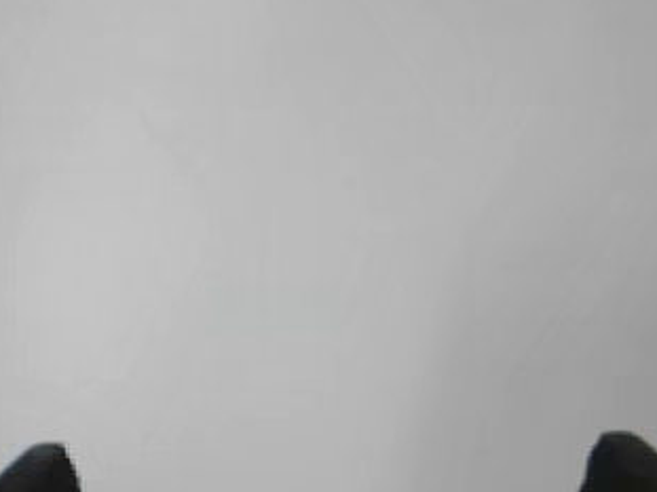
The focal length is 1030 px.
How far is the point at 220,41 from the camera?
31.9 cm

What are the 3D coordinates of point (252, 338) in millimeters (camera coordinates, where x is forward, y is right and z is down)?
(316, -23, 29)

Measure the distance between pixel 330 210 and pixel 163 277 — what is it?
5.5cm

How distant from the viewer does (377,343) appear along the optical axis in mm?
315

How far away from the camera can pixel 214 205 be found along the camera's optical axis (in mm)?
318

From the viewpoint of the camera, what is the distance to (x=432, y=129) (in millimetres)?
316

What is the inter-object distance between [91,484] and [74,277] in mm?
64

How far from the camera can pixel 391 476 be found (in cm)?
31.4

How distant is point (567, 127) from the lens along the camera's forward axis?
31.5 cm

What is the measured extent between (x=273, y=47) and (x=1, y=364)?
0.128 m

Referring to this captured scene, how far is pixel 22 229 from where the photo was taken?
1.047ft

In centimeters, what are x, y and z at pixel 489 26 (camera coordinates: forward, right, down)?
(31.7, 4.8, -6.6)

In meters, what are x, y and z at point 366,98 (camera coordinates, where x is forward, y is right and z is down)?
(0.317, 0.012, -0.045)

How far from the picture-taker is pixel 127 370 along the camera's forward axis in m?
0.317

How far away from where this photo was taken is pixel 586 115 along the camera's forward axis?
1.034ft

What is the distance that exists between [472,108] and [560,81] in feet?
0.091

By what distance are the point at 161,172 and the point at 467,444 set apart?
0.125m

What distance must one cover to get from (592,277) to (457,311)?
4.2 cm
